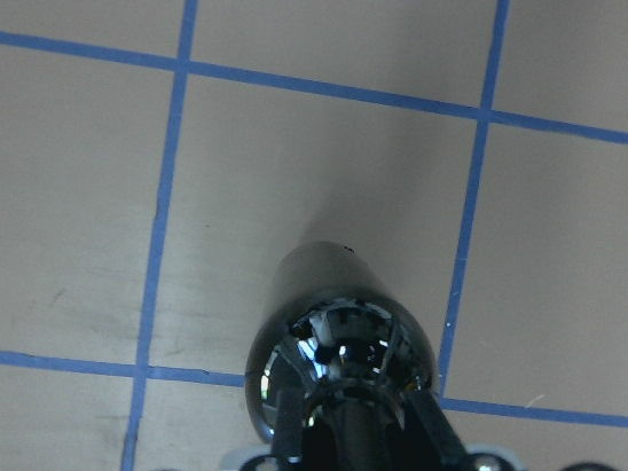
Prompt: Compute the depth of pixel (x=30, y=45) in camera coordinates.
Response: Close to 39.4 cm.

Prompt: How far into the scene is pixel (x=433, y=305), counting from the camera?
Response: It's 43.5 cm away.

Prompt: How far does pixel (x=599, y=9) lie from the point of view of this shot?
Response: Roughly 42.5 cm.

